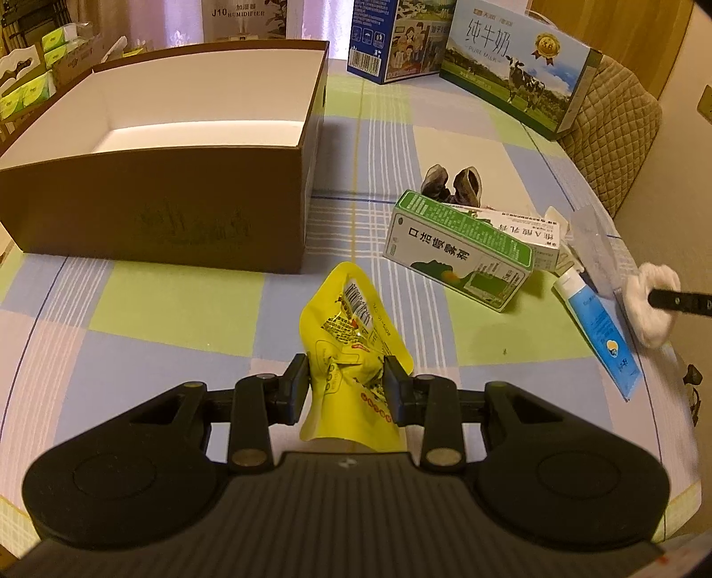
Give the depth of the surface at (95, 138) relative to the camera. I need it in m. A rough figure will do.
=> 0.35
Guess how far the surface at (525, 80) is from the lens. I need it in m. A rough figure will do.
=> 0.45
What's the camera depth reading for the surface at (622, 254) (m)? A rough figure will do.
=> 0.33
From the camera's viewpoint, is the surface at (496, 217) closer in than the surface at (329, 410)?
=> nope
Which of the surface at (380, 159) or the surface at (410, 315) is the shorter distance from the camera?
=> surface at (410, 315)
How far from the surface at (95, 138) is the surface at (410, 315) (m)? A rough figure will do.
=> 0.49
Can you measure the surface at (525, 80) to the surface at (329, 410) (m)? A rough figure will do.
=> 0.62
